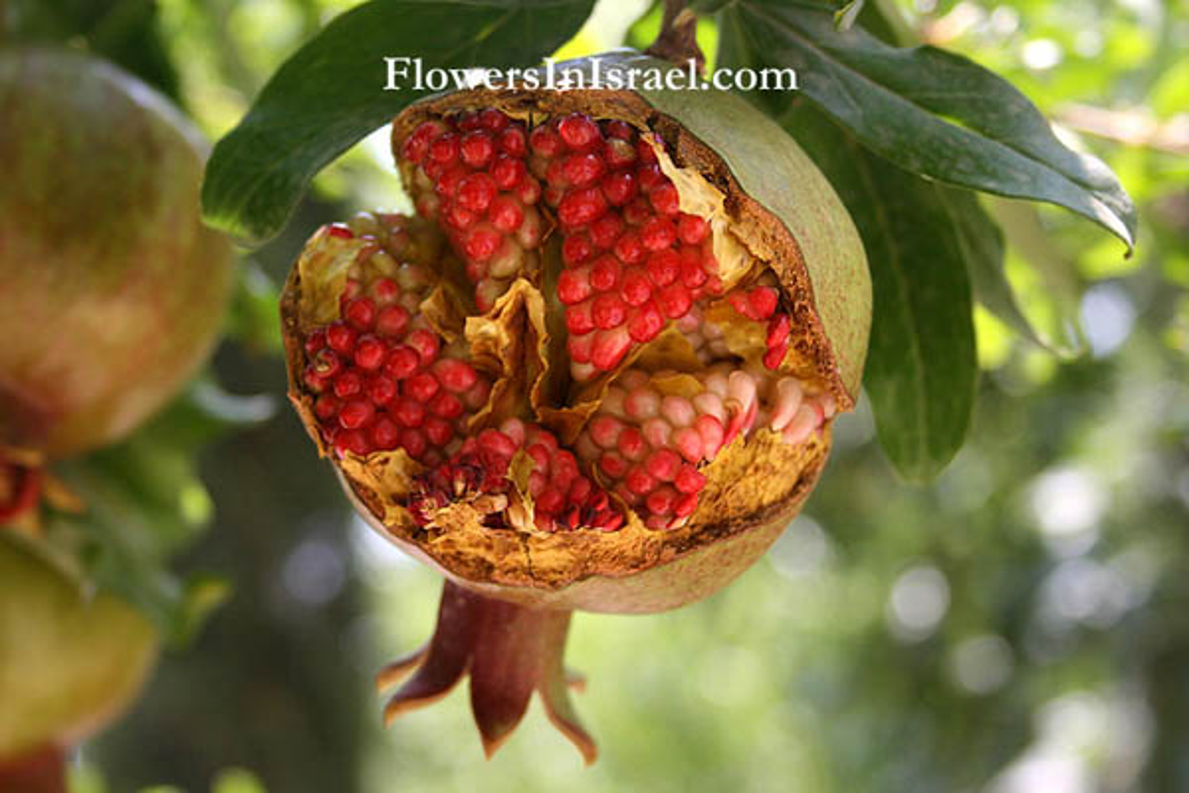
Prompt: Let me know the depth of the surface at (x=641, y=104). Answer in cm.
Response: Its depth is about 28.5 centimetres.

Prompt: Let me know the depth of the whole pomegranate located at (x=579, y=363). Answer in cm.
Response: Its depth is about 29.9 centimetres.

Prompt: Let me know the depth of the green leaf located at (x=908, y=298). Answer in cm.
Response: Its depth is about 33.5 centimetres.

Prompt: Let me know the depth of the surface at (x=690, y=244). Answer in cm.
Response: Its depth is about 29.1 centimetres.

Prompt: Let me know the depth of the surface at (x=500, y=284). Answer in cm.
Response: Its depth is about 29.9 centimetres.

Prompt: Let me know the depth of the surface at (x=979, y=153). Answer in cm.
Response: Its depth is about 29.4 centimetres.

